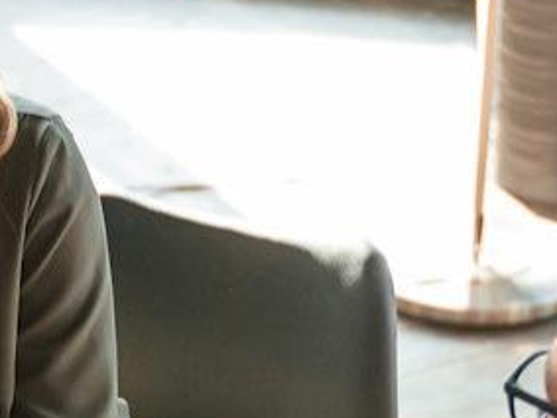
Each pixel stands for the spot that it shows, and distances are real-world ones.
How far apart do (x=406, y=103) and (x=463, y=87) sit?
121 mm

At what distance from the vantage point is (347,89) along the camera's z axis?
223 inches

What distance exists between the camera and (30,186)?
2.52 m

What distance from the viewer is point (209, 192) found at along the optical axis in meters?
5.22

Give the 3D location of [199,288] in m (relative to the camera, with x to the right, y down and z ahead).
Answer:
(-0.07, 0.07, 2.76)

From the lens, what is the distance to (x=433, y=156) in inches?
212

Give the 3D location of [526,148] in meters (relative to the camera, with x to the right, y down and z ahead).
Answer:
(0.38, -0.09, 5.21)

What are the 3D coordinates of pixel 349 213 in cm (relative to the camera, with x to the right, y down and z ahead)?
(11, 1, 511)

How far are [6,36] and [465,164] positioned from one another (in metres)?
0.97

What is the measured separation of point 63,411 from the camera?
8.44 feet

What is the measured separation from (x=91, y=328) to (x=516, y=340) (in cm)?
221

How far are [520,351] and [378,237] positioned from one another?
387 mm

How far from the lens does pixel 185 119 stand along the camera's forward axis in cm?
551

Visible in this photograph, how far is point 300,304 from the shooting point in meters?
2.72

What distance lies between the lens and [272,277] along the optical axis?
272 cm

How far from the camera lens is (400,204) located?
16.9ft
